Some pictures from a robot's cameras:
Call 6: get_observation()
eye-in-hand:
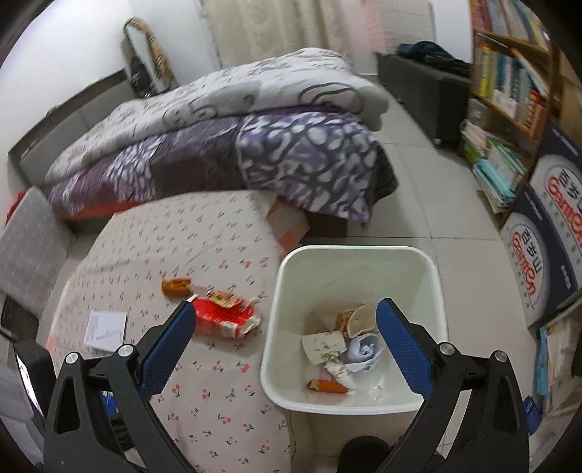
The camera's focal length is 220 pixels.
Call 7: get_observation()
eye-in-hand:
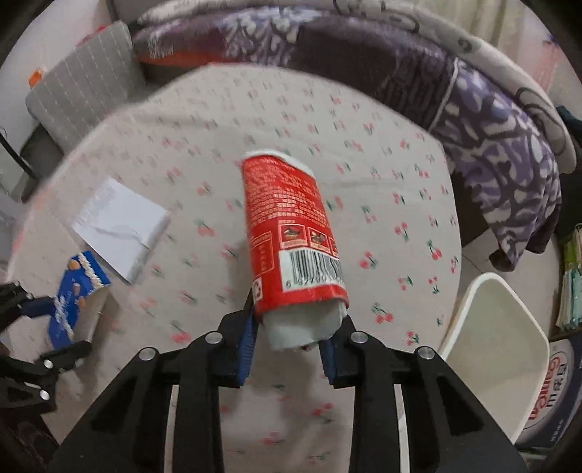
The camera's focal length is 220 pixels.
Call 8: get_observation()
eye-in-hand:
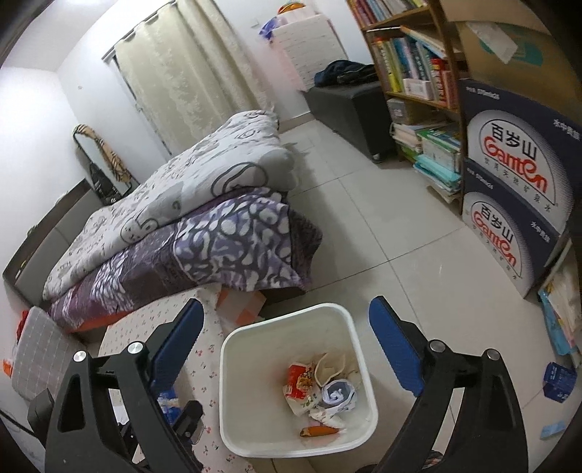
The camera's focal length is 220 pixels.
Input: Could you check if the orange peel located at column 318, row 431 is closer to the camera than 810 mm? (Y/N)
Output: Y.
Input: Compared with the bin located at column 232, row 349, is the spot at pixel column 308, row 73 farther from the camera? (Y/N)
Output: Y.
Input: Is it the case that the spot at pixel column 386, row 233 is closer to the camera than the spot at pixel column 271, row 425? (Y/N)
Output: N.
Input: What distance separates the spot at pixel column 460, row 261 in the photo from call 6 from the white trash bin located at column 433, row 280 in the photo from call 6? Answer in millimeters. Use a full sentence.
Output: From the spot at pixel column 460, row 261 in the photo from call 6 to the white trash bin located at column 433, row 280 in the photo from call 6 it is 419 mm.
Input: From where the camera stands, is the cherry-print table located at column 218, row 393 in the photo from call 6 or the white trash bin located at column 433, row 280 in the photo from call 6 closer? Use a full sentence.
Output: Between the white trash bin located at column 433, row 280 in the photo from call 6 and the cherry-print table located at column 218, row 393 in the photo from call 6, the nearer to the camera turns out to be the cherry-print table.
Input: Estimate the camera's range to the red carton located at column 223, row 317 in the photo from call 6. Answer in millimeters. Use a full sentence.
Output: From the look of it, the red carton located at column 223, row 317 in the photo from call 6 is 244 mm from the camera.
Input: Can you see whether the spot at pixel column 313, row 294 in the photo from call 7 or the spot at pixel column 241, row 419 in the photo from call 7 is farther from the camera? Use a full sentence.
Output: Comparing the spot at pixel column 241, row 419 in the photo from call 7 and the spot at pixel column 313, row 294 in the photo from call 7, the more distant object is the spot at pixel column 241, row 419 in the photo from call 7.
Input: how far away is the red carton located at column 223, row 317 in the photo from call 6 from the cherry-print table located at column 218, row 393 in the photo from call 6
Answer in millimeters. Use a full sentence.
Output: distance from the cherry-print table located at column 218, row 393 in the photo from call 6 to the red carton located at column 223, row 317 in the photo from call 6 is roughly 100 mm
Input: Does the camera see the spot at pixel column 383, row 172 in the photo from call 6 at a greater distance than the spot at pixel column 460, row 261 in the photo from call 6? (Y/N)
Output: N.
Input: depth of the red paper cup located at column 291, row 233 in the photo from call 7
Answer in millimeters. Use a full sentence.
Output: The red paper cup located at column 291, row 233 in the photo from call 7 lies at roughly 86 mm from the camera.
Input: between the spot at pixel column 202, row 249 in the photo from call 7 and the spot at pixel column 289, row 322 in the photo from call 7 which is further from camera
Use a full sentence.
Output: Checking the spot at pixel column 202, row 249 in the photo from call 7 against the spot at pixel column 289, row 322 in the photo from call 7, the farther from the camera turns out to be the spot at pixel column 202, row 249 in the photo from call 7.
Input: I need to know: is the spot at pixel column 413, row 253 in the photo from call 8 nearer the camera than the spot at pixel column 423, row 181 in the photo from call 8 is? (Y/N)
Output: Y.
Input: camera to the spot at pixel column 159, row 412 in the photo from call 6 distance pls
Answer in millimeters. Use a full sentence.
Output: The photo places the spot at pixel column 159, row 412 in the photo from call 6 at a depth of 201 mm.
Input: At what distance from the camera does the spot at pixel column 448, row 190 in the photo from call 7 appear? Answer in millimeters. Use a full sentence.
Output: Along the camera's viewing axis, the spot at pixel column 448, row 190 in the photo from call 7 is 192 mm out.
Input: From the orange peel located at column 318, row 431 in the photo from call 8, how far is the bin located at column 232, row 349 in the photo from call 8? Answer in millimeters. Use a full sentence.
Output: Between the orange peel located at column 318, row 431 in the photo from call 8 and the bin located at column 232, row 349 in the photo from call 8, the distance is 285 mm.
